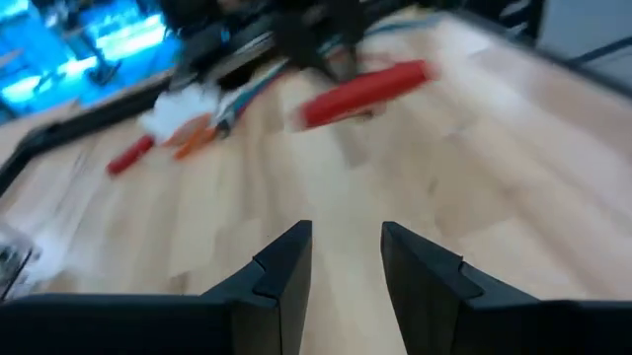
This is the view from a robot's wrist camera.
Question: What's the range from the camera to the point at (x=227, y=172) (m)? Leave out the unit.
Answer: 0.354

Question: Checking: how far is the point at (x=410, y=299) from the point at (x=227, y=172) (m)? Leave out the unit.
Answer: 0.302

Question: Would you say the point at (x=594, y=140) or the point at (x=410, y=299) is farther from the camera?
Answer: point at (x=594, y=140)

